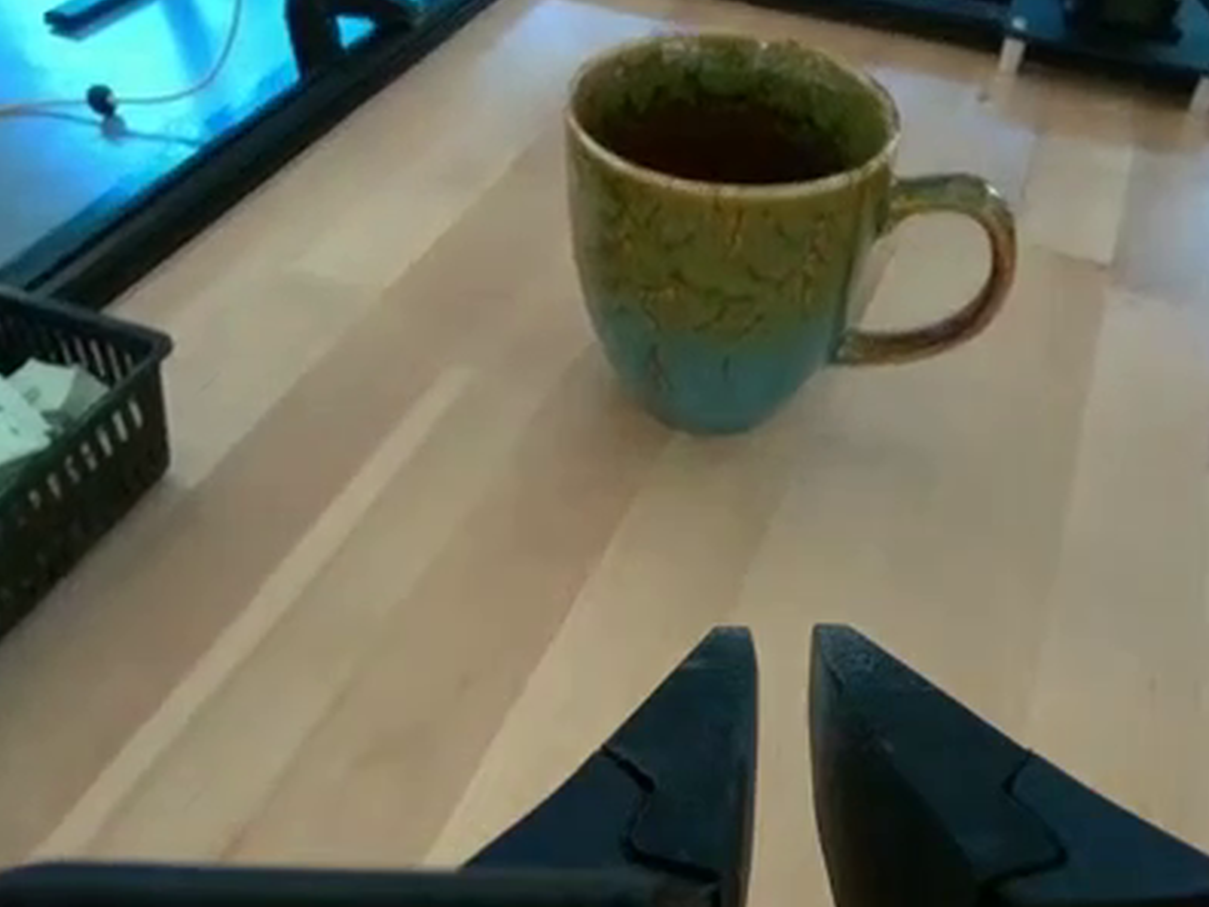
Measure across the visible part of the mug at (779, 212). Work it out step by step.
True size ~ 11.8 cm
Edge pixels: (710, 34), (838, 361)
Size in the image = sqrt((838 - 710)**2 + (361 - 34)**2) = 351 px
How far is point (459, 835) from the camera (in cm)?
26.3
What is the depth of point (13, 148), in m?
2.089
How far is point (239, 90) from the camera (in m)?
2.268
